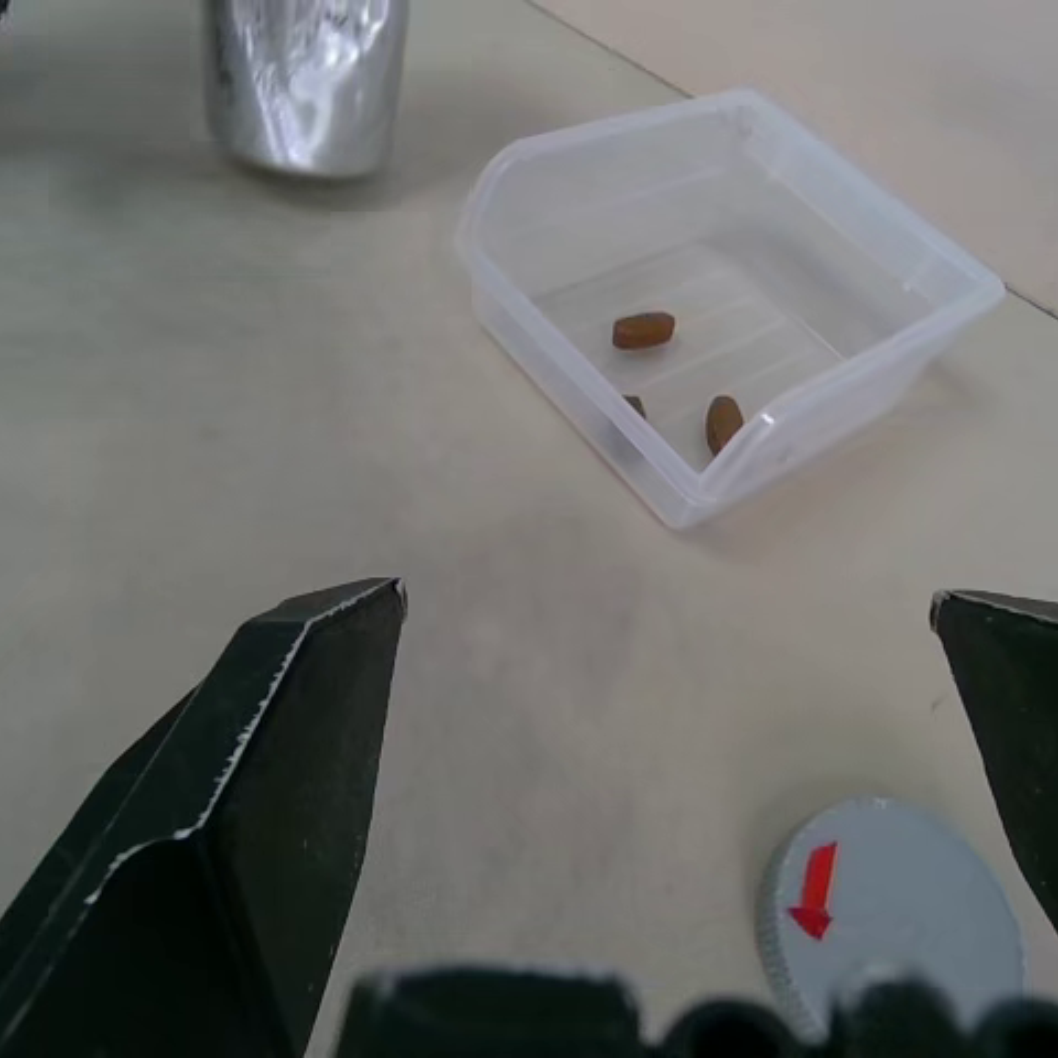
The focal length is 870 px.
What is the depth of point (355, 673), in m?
0.088
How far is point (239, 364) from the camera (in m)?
0.217
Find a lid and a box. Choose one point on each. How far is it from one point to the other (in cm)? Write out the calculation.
Lid: pixel (887, 911), depth ≈ 16.5 cm
Box: pixel (836, 397), depth ≈ 20.0 cm
Gap in the image plane ≈ 10.3 cm
Depth gap = 20.0 − 16.5 = 3.5 cm
Total distance = √(gap in the image plane² + depth gap²) = √(10.3² + 3.5²) = 10.9 cm
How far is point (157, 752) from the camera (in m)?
0.063
